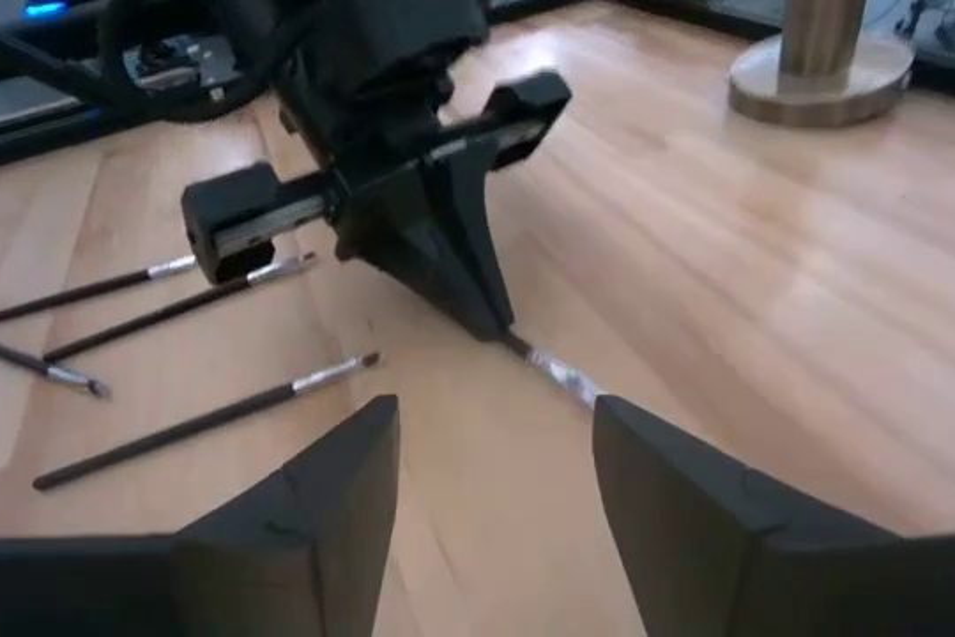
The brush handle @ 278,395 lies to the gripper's left.
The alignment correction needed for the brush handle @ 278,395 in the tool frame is 8 cm to the left and 6 cm down.
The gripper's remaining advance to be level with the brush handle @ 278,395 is 12 cm.
